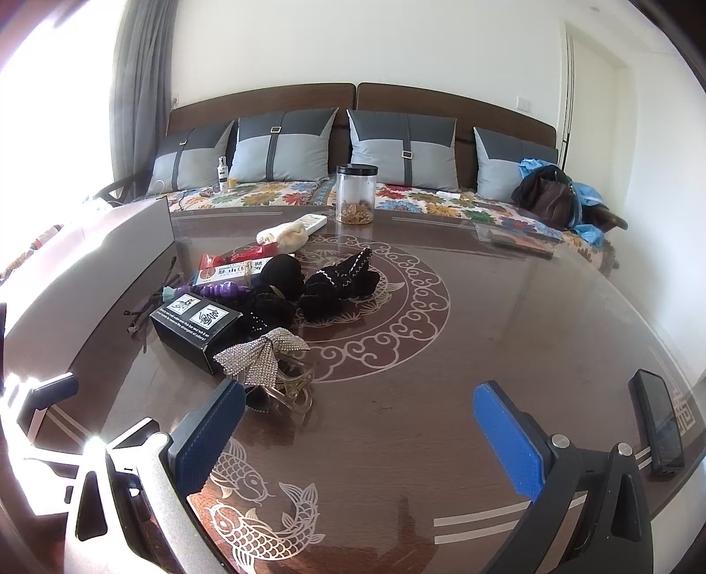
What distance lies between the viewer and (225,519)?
12.1 centimetres

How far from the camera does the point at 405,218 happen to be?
59.7 cm

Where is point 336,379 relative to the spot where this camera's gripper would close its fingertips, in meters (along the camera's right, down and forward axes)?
(-0.019, 0.030, 0.101)

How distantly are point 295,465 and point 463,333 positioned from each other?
21.9 cm

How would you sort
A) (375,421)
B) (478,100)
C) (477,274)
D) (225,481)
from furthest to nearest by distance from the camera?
1. (478,100)
2. (477,274)
3. (375,421)
4. (225,481)

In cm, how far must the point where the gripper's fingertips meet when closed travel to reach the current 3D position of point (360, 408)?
9.2

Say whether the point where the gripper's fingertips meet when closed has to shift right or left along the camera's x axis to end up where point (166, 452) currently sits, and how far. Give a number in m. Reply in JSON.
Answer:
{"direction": "left", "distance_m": 0.057}

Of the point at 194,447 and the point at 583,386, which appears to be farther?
the point at 583,386

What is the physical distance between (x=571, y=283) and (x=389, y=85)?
1402 millimetres

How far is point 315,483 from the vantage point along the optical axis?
0.154 m

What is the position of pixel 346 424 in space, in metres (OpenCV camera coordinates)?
(-0.009, 0.094, 0.195)

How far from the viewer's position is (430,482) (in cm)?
15.6

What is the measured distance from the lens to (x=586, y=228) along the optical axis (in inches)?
36.31

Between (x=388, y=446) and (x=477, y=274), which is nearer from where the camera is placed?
(x=388, y=446)

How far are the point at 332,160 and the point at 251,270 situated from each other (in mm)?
1198

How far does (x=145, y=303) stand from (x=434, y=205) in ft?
3.170

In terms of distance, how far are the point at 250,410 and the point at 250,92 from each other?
1.733 metres

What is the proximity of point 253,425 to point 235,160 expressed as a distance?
1466 millimetres

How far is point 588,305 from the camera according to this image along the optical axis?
13.82 inches

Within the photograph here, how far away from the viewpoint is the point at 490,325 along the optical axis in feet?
0.980

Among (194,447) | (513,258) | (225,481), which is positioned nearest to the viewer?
(194,447)

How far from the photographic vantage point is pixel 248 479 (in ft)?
0.489

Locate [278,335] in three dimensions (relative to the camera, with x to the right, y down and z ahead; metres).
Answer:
(-0.061, 0.024, 0.201)

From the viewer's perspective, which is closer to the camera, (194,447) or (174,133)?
(194,447)

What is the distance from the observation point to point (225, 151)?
4.150 ft

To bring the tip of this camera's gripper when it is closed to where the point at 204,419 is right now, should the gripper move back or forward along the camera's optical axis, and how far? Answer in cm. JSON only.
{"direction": "back", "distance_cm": 5.3}

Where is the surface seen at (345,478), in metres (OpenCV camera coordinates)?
(-0.009, 0.120, 0.159)
